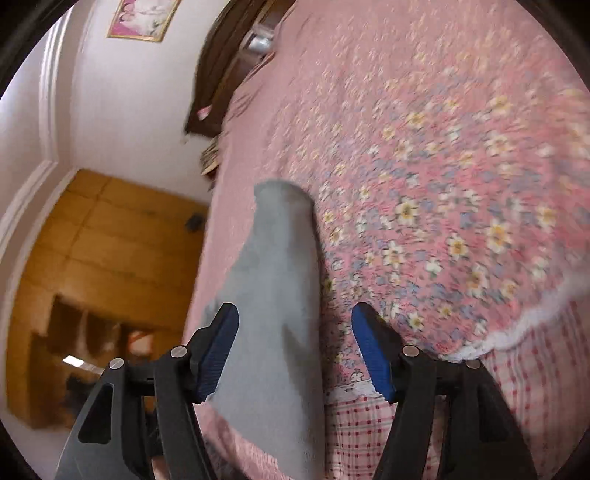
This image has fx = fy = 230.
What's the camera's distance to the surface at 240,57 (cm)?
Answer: Approximately 133.3 centimetres
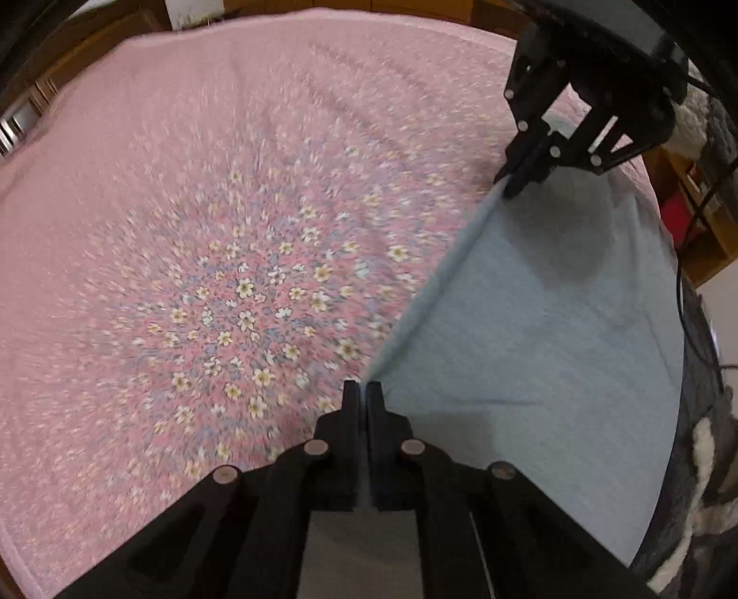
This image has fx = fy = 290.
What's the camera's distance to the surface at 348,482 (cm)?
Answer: Approximately 6.5 centimetres
